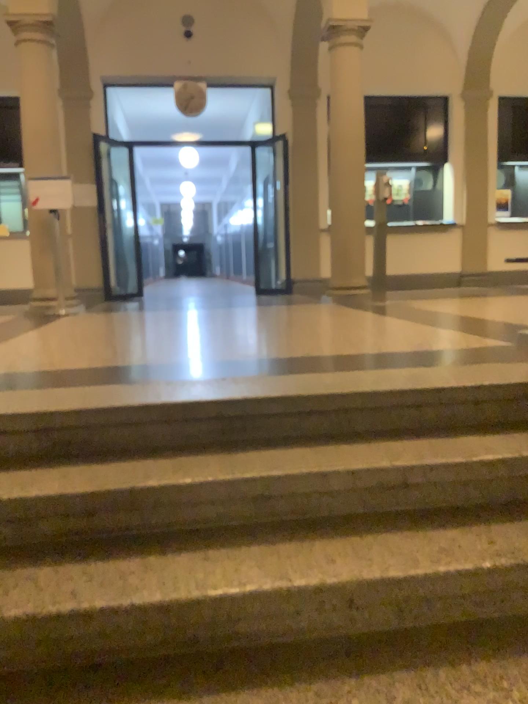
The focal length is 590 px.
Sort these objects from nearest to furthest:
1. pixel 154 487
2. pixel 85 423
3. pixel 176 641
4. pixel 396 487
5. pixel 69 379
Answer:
pixel 176 641, pixel 154 487, pixel 396 487, pixel 85 423, pixel 69 379

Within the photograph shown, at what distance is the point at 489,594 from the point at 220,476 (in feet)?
2.48

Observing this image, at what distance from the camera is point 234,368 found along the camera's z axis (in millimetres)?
2396

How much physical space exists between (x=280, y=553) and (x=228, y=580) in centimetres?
18

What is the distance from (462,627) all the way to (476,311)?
2889 mm

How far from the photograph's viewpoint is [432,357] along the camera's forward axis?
2463mm

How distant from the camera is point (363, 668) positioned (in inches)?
51.0

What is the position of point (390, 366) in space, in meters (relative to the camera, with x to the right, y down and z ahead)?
(0.50, 0.08, 2.32)

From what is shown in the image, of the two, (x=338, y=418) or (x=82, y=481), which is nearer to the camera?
(x=82, y=481)

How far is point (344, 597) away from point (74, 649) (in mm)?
630

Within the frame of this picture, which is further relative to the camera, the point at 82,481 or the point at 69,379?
the point at 69,379

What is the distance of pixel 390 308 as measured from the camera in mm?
4469

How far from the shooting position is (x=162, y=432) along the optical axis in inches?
77.5

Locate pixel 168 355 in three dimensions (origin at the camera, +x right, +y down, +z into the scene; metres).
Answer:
(-0.45, 0.05, 2.80)

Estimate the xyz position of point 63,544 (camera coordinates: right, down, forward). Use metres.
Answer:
(-0.54, 0.54, 1.59)

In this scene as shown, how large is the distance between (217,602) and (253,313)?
322cm

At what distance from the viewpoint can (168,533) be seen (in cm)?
164

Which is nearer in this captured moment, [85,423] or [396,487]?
[396,487]

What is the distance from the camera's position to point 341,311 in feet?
14.6

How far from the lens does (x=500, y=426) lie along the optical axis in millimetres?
2029

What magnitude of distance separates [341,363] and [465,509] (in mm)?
836

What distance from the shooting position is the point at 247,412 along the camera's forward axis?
6.56ft

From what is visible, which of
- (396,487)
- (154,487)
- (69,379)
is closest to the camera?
(154,487)
